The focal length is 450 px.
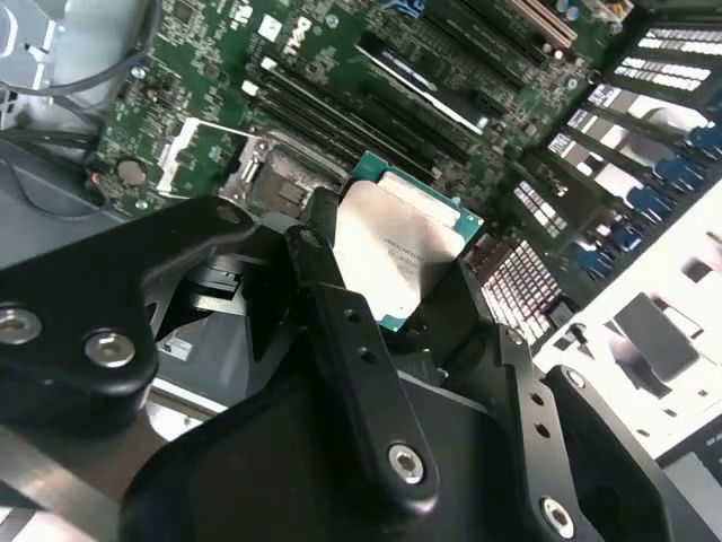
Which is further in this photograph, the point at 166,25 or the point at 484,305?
the point at 166,25

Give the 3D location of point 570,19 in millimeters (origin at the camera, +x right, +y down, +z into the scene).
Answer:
(139, -164, 291)

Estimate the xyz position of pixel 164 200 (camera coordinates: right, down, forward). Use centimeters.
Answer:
(-15.9, -5.6, 36.2)

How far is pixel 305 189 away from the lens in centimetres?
35.3

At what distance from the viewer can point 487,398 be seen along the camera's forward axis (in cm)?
9.7

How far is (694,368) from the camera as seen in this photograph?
0.945 feet

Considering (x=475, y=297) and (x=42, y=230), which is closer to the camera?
(x=475, y=297)

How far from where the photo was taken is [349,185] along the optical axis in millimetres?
135

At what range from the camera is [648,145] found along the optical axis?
0.245 meters

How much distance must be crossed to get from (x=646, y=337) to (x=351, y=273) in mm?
285

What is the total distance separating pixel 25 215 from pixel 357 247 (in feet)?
0.943

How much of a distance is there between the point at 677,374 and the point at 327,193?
0.921 feet

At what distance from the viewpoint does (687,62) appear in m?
0.243

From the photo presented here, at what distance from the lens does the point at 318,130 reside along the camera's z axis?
13.05 inches

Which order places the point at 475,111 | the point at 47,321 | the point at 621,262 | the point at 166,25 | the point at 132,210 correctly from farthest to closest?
the point at 132,210, the point at 166,25, the point at 475,111, the point at 621,262, the point at 47,321

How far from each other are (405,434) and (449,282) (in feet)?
0.282

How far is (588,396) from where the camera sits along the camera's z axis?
105 millimetres

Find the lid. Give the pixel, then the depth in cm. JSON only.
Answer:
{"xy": [401, 254], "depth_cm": 14.5}
